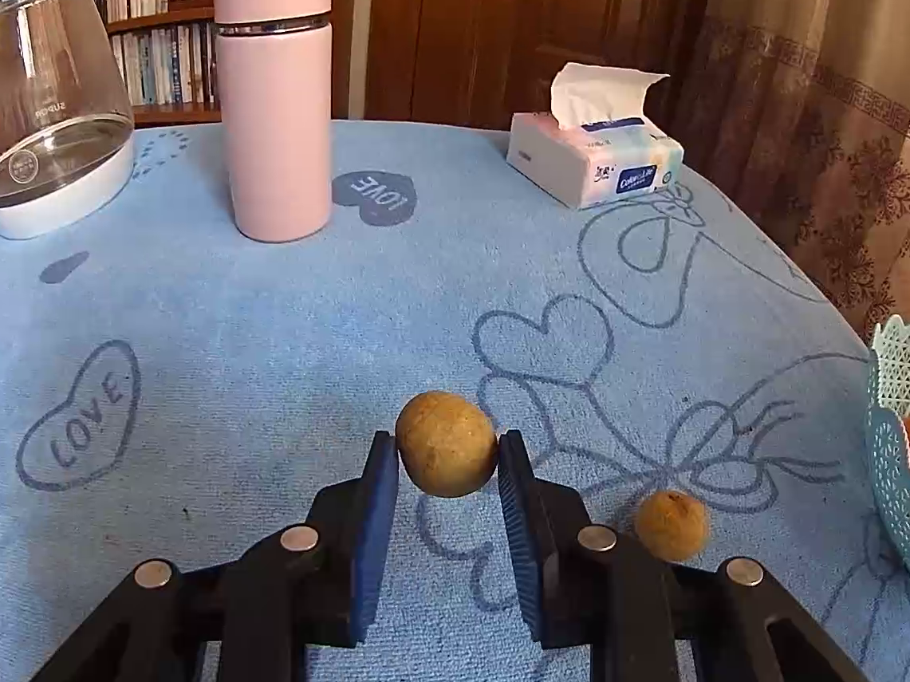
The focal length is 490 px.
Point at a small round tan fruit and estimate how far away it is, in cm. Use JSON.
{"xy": [445, 435], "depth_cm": 11.3}
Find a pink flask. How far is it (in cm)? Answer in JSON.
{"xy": [268, 7], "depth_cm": 19.0}
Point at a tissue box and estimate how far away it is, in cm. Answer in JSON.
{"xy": [587, 166], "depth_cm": 32.5}
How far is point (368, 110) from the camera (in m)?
1.209
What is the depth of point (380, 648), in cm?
12.6
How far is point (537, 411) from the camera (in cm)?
20.5
